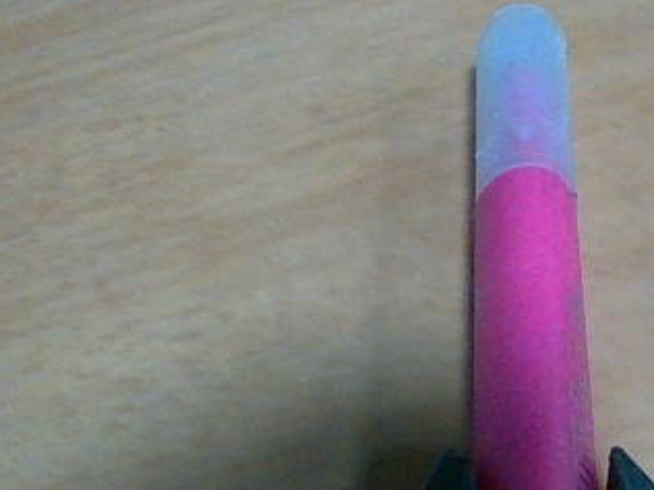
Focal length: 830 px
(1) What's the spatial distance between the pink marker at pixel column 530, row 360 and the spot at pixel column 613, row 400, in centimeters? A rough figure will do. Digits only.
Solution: 3
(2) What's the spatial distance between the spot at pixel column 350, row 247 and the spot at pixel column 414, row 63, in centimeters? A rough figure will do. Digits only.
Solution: 5
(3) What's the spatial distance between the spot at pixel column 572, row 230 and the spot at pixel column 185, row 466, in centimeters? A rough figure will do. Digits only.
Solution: 7
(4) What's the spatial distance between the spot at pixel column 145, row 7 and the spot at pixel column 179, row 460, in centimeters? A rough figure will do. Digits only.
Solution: 11
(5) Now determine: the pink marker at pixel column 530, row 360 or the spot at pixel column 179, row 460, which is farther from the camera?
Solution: spot at pixel column 179, row 460
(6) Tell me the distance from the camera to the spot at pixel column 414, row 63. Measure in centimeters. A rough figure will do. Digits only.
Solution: 17
